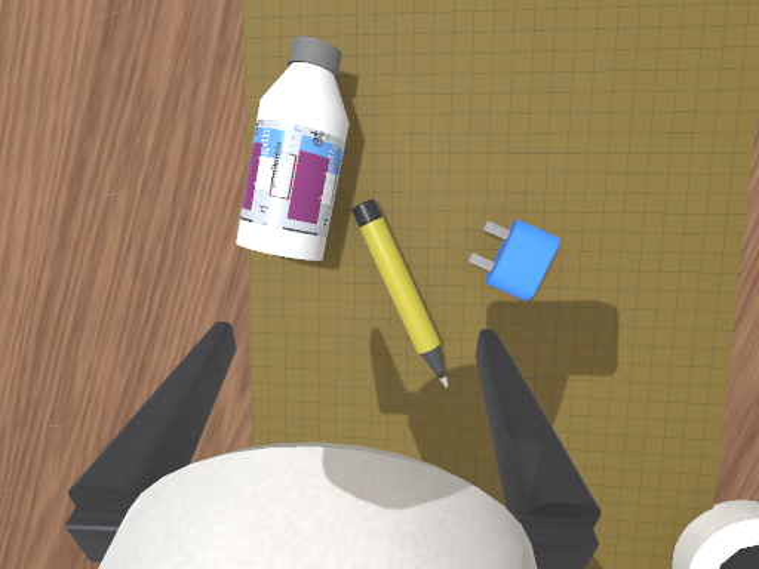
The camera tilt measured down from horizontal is 82 deg.
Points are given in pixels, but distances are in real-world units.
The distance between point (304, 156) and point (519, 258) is 5.6 in.
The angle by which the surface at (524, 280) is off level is 2 deg.
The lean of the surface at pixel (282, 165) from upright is 89 deg.
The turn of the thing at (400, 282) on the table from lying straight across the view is 65 deg.
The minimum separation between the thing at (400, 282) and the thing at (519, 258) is 1.5 in.
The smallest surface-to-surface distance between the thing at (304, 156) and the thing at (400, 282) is 0.5 in.
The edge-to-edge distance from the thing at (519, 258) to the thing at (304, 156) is 3.6 in.
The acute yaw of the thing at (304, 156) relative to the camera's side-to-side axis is 78 deg.
